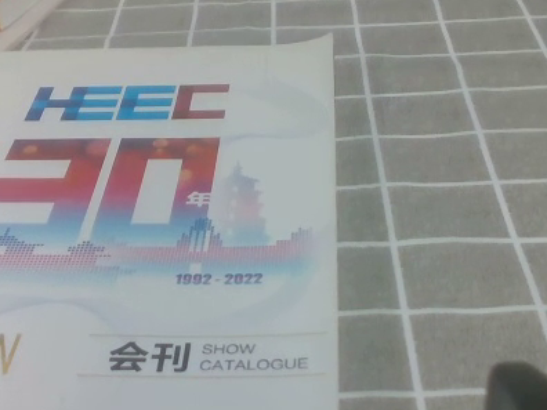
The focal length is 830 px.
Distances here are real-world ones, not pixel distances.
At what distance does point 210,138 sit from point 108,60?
0.101 metres

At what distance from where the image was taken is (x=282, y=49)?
46.6 centimetres

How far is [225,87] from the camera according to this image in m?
0.434

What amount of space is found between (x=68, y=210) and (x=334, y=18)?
0.228 metres

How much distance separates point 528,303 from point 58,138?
0.227 meters

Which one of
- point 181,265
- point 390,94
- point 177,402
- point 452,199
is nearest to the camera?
point 177,402

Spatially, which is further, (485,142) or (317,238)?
(485,142)

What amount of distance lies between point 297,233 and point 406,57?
0.556 feet

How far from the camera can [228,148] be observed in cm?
39.0

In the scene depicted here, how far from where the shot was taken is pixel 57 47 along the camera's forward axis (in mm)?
500

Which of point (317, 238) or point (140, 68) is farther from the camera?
point (140, 68)

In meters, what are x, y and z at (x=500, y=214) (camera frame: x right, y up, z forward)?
(0.095, -0.004, 0.357)

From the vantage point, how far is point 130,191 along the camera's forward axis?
0.366 meters

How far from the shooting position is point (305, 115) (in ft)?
1.351

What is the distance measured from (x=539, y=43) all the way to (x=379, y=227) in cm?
18.3

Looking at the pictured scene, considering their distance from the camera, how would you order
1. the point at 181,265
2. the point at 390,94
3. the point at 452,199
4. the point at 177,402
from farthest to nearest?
the point at 390,94 > the point at 452,199 > the point at 181,265 > the point at 177,402

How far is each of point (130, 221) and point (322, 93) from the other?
131mm

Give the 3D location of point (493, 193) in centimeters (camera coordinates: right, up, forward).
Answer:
(9.5, 0.4, 36.9)

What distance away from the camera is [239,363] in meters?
0.287

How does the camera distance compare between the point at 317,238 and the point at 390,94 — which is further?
the point at 390,94

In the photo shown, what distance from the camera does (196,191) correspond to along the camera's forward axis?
365 millimetres

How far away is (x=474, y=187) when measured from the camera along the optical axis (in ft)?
1.223

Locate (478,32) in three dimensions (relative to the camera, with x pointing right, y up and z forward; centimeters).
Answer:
(11.5, 9.7, 48.6)
